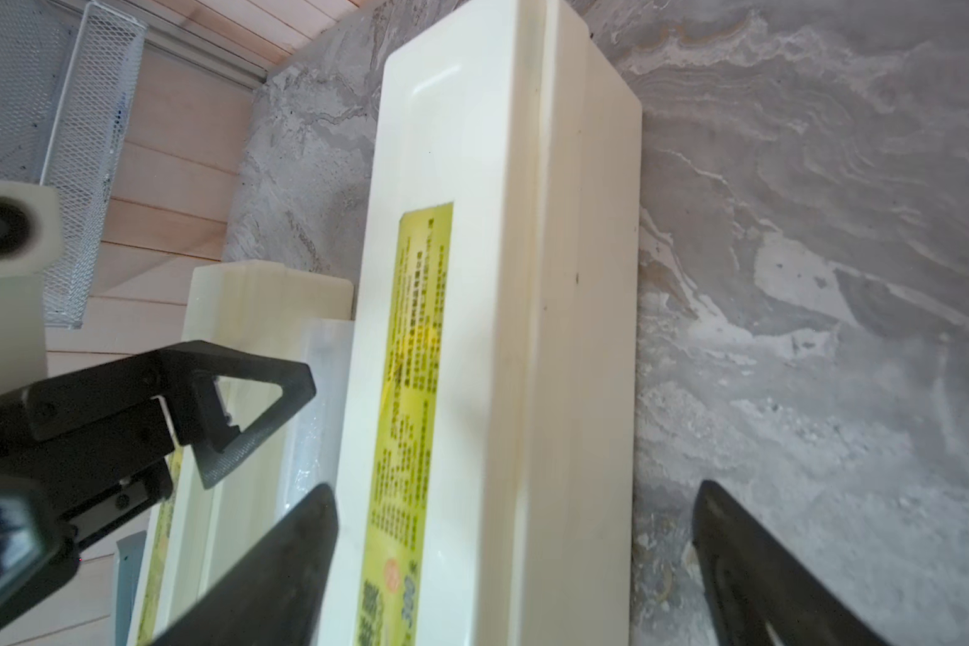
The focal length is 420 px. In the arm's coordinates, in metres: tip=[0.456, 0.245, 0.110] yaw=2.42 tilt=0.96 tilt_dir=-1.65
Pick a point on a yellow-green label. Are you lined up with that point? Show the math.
Yellow-green label: at (389, 590)
Where the gripper would land if lowered vertically: (680, 456)
Gap right in the picture ≈ -0.057 m
Gap up in the picture ≈ -0.031 m
Picture right, in the arm's axes = (cos(yaw), sin(yaw)) = (cos(2.42), sin(2.42)) = (-0.751, 0.661)
Picture up, in the arm's axes = (-sin(yaw), cos(yaw)) = (-0.661, -0.751)
Move = gap right × picture right + gap up × picture up = -0.057 × (-0.751, 0.661) + (-0.031) × (-0.661, -0.751) = (0.063, -0.014) m
Target = tip + move = (0.456, 0.245) + (0.063, -0.014) = (0.519, 0.231) m
Distance to move = √(0.063² + (-0.014)²) = 0.065 m
Lined up (within 0.02 m)? 0.065 ≥ 0.02, so no
